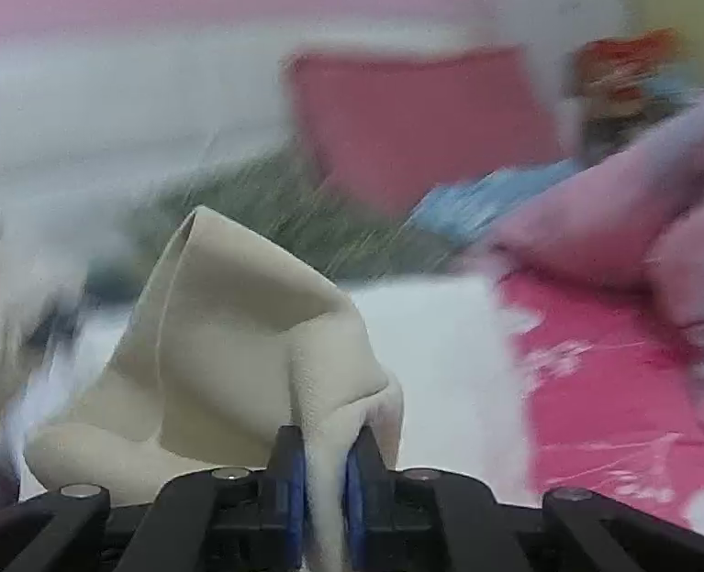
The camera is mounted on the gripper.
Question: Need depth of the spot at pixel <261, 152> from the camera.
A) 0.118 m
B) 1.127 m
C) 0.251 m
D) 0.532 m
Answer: B) 1.127 m

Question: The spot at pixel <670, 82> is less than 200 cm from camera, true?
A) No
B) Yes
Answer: B) Yes

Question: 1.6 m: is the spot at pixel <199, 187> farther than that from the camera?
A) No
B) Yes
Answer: A) No

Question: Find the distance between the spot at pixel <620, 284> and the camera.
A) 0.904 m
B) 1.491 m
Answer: A) 0.904 m

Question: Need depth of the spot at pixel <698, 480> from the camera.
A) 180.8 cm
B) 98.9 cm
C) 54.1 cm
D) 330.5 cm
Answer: C) 54.1 cm

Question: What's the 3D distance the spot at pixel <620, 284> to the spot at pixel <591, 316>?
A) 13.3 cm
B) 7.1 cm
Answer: B) 7.1 cm

